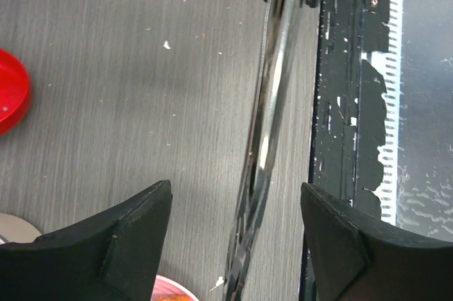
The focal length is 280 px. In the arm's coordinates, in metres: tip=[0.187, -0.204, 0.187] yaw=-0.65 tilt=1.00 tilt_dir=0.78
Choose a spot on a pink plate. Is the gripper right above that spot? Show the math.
Pink plate: pixel (167, 288)
Where the gripper would land: (206, 188)
Gap right in the image ≈ -0.041 m
Gap up in the image ≈ -0.104 m
Image right, in the arm's axes = (cos(yaw), sin(yaw)) = (cos(-0.65), sin(-0.65)) = (0.796, -0.605)
Image up, in the arm's axes = (-sin(yaw), cos(yaw)) = (0.605, 0.796)
Move = gap right · image right + gap up · image up = -0.041 · (0.796, -0.605) + (-0.104) · (0.605, 0.796) = (-0.096, -0.058) m
Target = tip + move = (0.187, -0.204) + (-0.096, -0.058) = (0.091, -0.262) m
Distance to move = √((-0.096)² + (-0.058)²) = 0.112 m
Lined up (within 0.02 m)? 0.112 ≥ 0.02, so no
